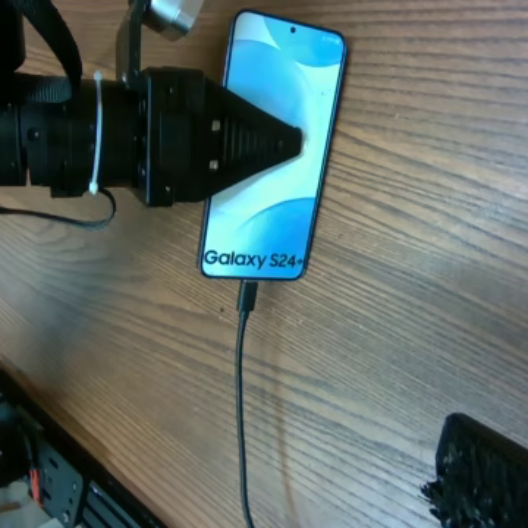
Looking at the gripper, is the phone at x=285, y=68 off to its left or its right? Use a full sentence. To reach the phone at x=285, y=68, the hand has to go right.
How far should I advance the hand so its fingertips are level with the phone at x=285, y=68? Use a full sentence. For the fingertips to be even with the phone at x=285, y=68, the arm must advance 23.8 centimetres.
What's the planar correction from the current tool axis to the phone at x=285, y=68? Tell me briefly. You'd move 3.8 centimetres to the right and 5.9 centimetres up.
